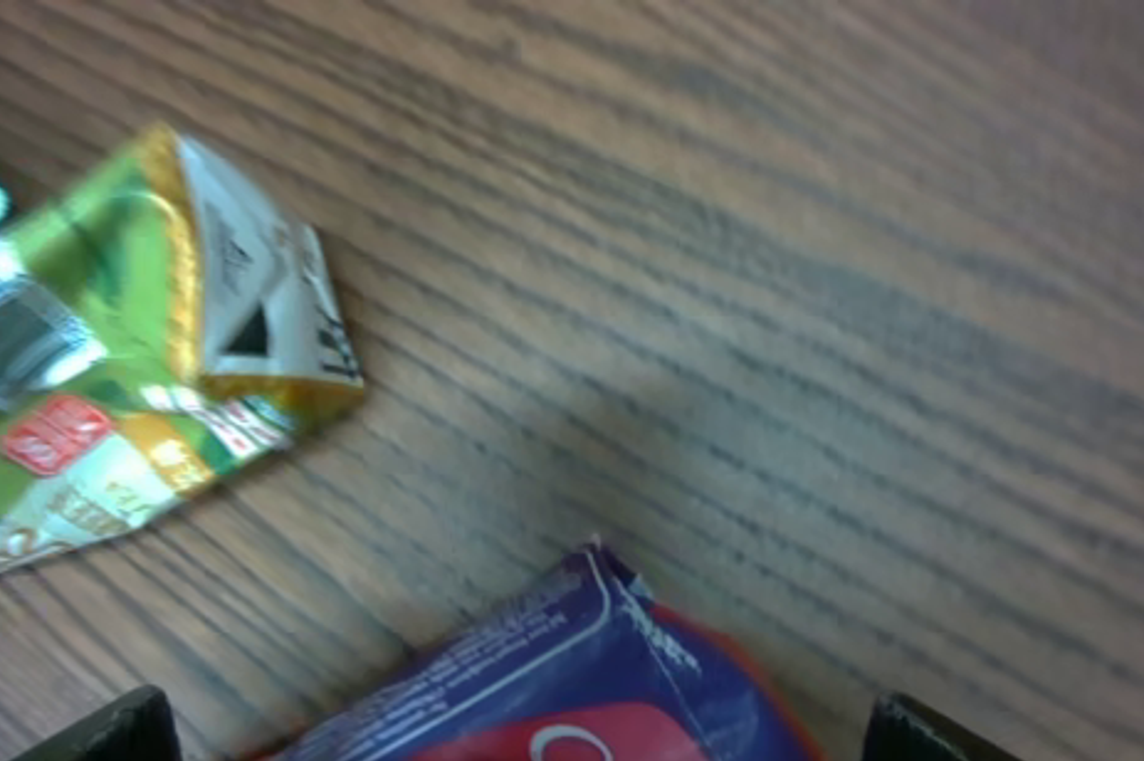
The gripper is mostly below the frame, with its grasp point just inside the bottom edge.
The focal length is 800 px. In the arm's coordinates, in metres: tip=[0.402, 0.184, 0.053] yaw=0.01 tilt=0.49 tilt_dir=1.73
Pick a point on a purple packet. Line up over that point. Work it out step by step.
Purple packet: at (579, 754)
Spot straight below the gripper: (516, 719)
Offset right in the picture ≈ 0.008 m
Offset up in the picture ≈ -0.004 m
Picture right, in the arm's axes = (cos(yaw), sin(yaw)) = (cos(0.01), sin(0.01)) = (1.000, 0.010)
Picture up, in the arm's axes = (-sin(yaw), cos(yaw)) = (-0.010, 1.000)
Move = offset right × picture right + offset up × picture up = 0.008 × (1.000, 0.010) + (-0.004) × (-0.010, 1.000) = (0.008, -0.004) m
Goal = tip + move = (0.402, 0.184) + (0.008, -0.004) = (0.410, 0.180) m
Distance to move = √(0.008² + (-0.004)²) = 0.009 m
Lined up before the move (within 0.02 m)? 0.009 < 0.02, so yes
